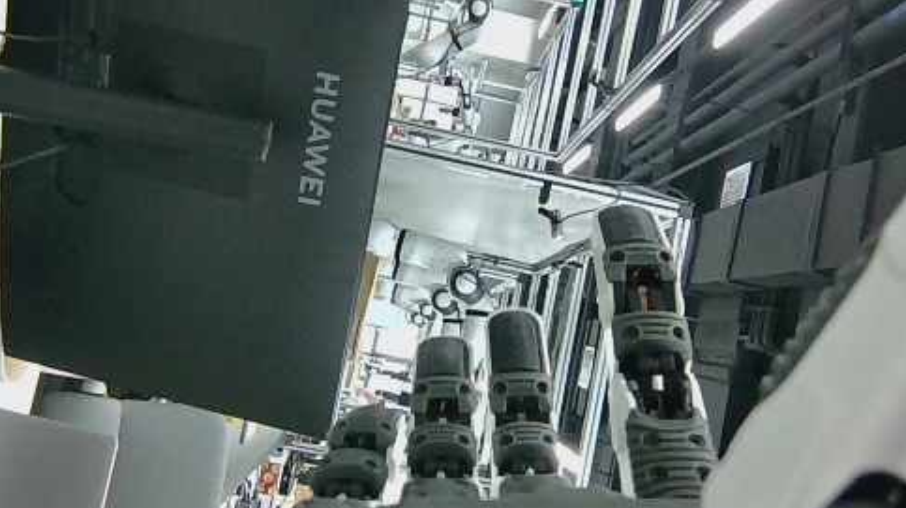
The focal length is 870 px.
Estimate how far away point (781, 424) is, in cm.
11.1
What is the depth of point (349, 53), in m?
0.67
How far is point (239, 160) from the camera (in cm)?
70.9
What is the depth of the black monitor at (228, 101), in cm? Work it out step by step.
Actual size ≈ 31.4 cm
Edge pixels: (0, 61), (384, 129)
Apparent size = √((384 − 0)² + (129 − 61)²) = 390 px
Depth = focal length × actual size ÷ apparent size = 870 × 31.4 ÷ 390 = 70.0 cm
